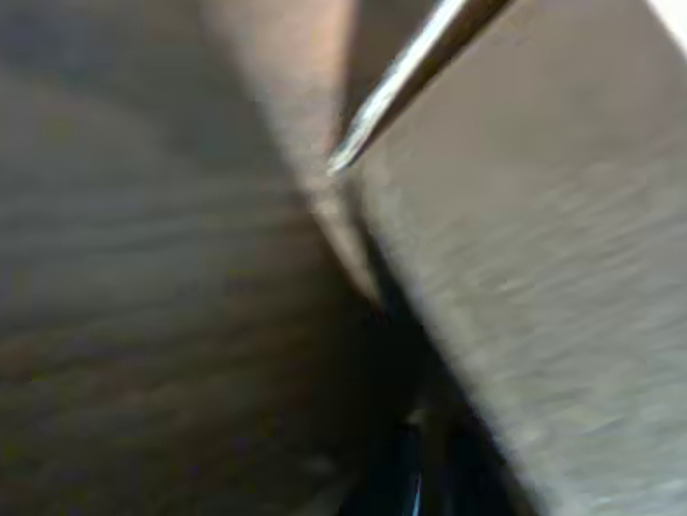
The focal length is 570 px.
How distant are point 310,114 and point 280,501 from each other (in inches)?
2.14

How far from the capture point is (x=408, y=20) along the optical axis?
76 millimetres

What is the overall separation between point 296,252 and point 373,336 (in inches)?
1.02

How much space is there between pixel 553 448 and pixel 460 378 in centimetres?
1.2

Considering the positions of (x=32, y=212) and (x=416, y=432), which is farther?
(x=416, y=432)

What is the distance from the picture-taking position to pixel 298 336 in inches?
3.01

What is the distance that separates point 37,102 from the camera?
45mm

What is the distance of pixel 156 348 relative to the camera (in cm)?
6.0

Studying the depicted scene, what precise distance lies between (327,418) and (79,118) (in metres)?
0.057

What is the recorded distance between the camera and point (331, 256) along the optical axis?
0.254 ft

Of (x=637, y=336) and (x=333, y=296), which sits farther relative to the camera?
(x=333, y=296)

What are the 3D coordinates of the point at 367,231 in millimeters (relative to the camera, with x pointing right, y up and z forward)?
(4, 4, 82)

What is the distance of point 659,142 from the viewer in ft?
0.137

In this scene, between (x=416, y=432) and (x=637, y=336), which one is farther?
(x=416, y=432)

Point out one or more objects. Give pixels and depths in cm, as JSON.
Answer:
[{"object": "box wall", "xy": [652, 284], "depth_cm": 4.4}]

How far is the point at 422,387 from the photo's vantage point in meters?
0.111

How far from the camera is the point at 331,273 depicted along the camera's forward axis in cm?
7.8

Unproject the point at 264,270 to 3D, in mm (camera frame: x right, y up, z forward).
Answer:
(-9, -1, 68)
